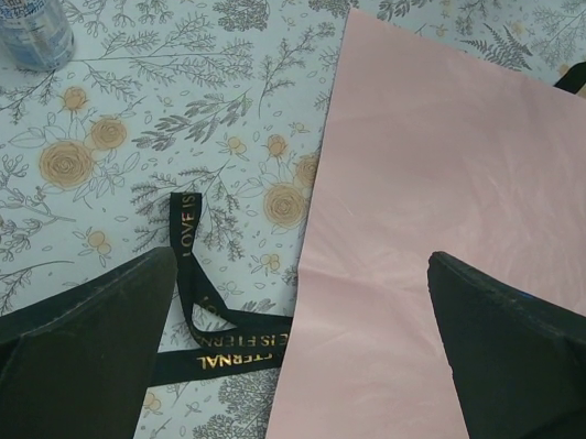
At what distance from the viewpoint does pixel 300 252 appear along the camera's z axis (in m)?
0.386

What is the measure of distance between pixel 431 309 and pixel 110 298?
0.359m

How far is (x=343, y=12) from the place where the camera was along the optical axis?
1.424 ft

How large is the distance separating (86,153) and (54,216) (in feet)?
0.183

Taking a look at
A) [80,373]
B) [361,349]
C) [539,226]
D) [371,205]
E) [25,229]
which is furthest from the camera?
[539,226]

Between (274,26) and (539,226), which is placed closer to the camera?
(274,26)

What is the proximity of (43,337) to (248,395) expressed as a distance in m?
0.307

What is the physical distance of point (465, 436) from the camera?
15.63 inches

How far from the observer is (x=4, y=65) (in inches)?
13.65

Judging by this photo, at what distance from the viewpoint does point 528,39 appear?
19.43 inches

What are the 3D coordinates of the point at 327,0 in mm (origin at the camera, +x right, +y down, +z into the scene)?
(35, -224, 432)

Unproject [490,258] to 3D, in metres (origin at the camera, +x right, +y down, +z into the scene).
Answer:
(0.201, 0.039, 0.434)

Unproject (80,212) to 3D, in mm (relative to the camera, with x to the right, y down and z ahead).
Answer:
(-168, -5, 346)

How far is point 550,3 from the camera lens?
512 mm

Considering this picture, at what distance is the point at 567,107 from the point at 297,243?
369 millimetres

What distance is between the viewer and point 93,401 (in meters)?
0.095

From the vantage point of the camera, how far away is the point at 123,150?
36.1 centimetres

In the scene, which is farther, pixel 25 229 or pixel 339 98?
pixel 339 98

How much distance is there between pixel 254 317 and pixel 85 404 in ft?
0.908

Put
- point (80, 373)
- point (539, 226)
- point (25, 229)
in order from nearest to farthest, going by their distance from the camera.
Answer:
1. point (80, 373)
2. point (25, 229)
3. point (539, 226)

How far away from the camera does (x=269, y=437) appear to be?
1.145 ft

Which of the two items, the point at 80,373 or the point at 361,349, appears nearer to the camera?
the point at 80,373

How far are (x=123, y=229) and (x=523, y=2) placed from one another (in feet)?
1.693
